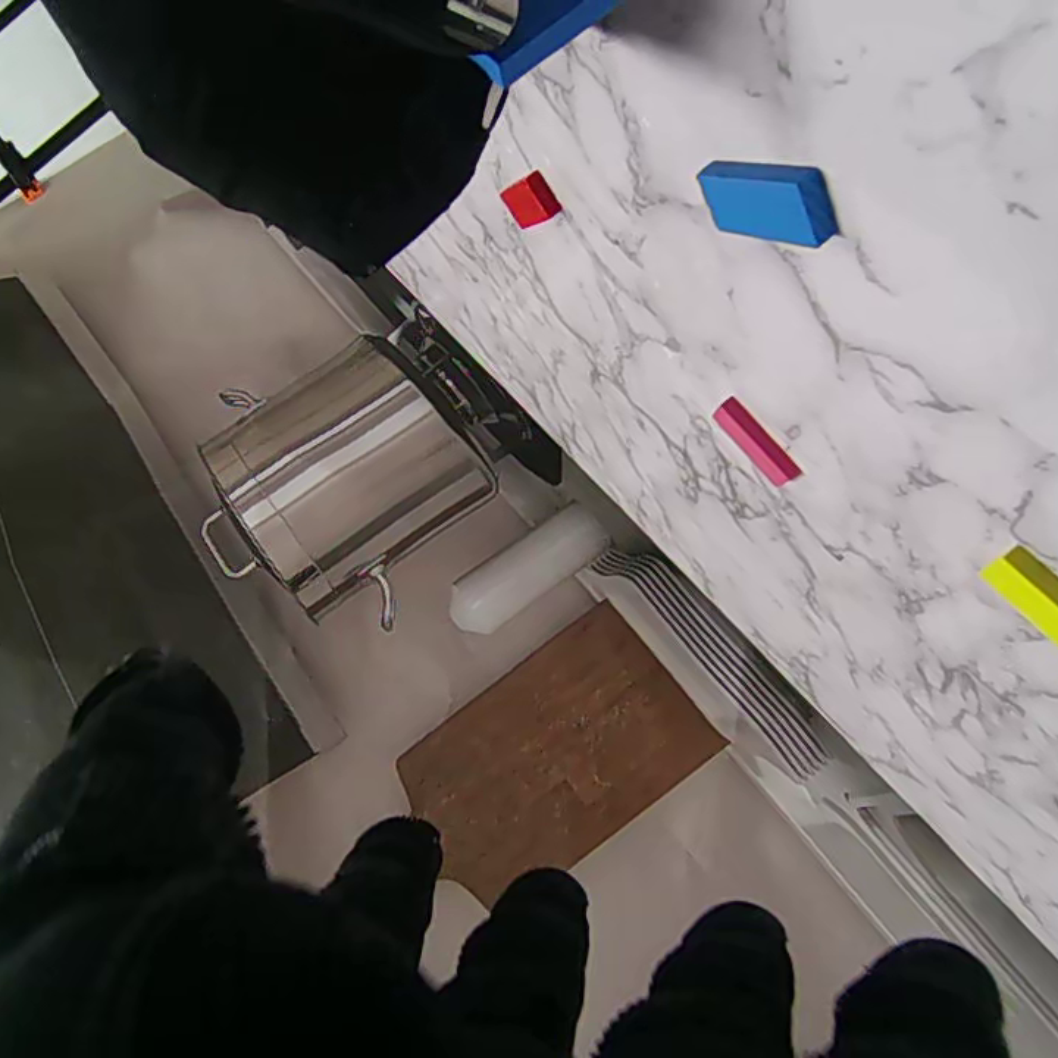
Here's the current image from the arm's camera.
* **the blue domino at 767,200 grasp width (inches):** 0.8
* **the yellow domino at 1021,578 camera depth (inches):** 9.5
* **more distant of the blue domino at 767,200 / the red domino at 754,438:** red domino
